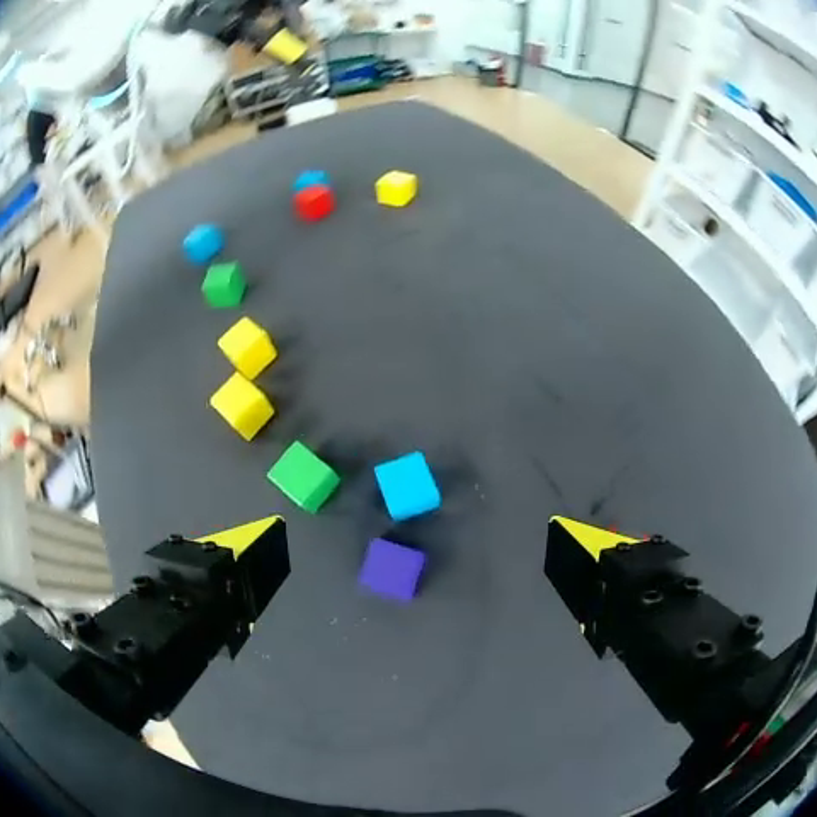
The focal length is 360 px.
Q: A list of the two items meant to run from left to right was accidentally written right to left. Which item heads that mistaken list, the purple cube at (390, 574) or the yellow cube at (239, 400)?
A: The purple cube
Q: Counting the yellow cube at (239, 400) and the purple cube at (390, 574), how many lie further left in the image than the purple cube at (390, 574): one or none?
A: One
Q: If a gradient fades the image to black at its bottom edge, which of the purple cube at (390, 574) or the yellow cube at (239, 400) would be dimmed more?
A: The purple cube
